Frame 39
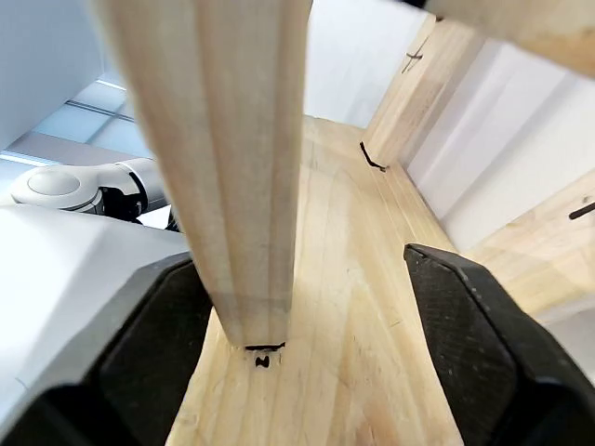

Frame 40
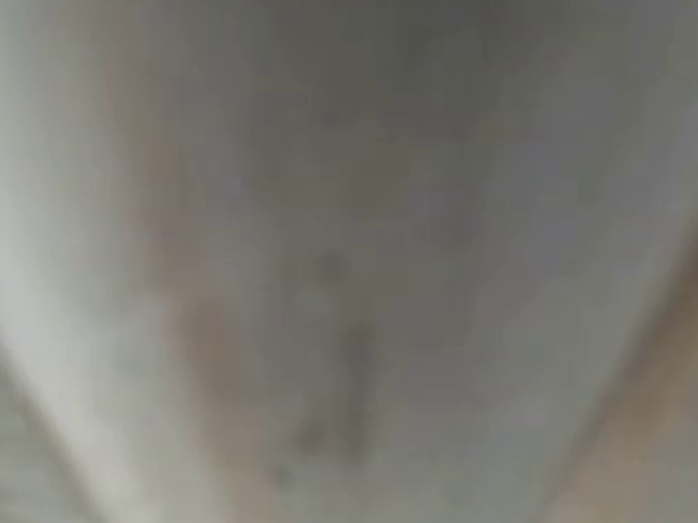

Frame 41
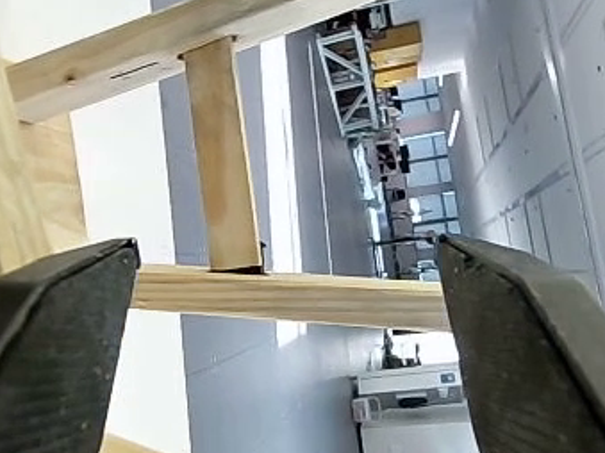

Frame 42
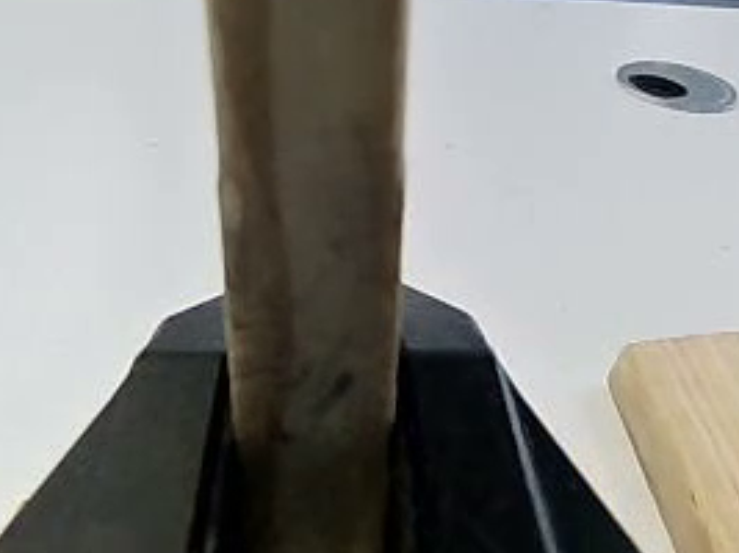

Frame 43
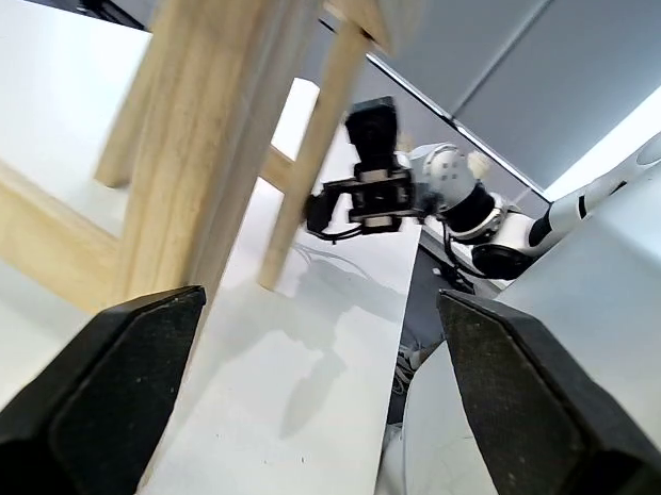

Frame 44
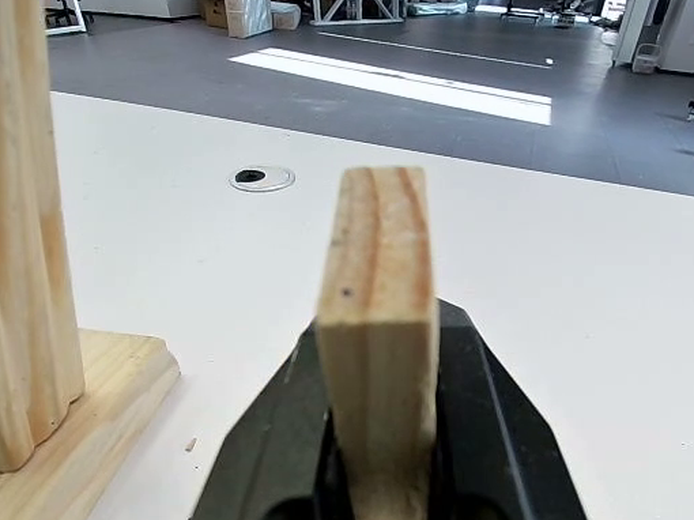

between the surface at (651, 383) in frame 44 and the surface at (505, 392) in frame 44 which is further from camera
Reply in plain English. Checking the surface at (651, 383) in frame 44 against the surface at (505, 392) in frame 44, the farther from the camera turns out to be the surface at (651, 383) in frame 44.
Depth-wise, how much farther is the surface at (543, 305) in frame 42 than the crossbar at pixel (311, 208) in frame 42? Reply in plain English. The camera's distance to the surface at (543, 305) in frame 42 is greater than its distance to the crossbar at pixel (311, 208) in frame 42 by 208 mm.
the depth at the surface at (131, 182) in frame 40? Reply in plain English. The distance from the camera to the surface at (131, 182) in frame 40 comes out to 50 mm.
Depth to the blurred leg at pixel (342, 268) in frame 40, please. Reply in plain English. The distance between the lens and the blurred leg at pixel (342, 268) in frame 40 is 48 mm.
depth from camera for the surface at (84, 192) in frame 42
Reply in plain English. Looking through the camera, the surface at (84, 192) in frame 42 is about 291 mm away.
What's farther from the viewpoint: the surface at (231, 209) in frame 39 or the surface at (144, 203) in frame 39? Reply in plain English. Between the surface at (231, 209) in frame 39 and the surface at (144, 203) in frame 39, the more distant from the lens is the surface at (144, 203) in frame 39.
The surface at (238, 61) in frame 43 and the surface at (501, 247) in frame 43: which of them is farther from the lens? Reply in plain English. Checking the surface at (238, 61) in frame 43 against the surface at (501, 247) in frame 43, the farther from the camera turns out to be the surface at (501, 247) in frame 43.
